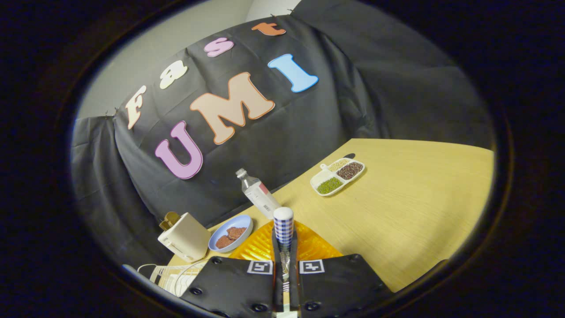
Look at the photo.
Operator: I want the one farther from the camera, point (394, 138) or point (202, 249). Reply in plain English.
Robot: Comparing how far point (394, 138) and point (202, 249) are from the camera, the farther is point (394, 138).
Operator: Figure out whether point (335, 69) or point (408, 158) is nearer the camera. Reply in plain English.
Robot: In the comparison between point (408, 158) and point (335, 69), the closer to the camera is point (408, 158).
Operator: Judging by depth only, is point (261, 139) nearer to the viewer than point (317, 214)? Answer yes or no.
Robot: no
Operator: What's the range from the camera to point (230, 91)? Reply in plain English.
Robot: The camera is separated from point (230, 91) by 62.8 centimeters.
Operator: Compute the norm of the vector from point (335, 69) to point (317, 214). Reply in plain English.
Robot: Between point (335, 69) and point (317, 214), the distance is 83.5 centimeters.
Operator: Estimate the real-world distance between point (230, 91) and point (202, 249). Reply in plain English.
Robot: The Euclidean distance from point (230, 91) to point (202, 249) measures 83.6 centimeters.
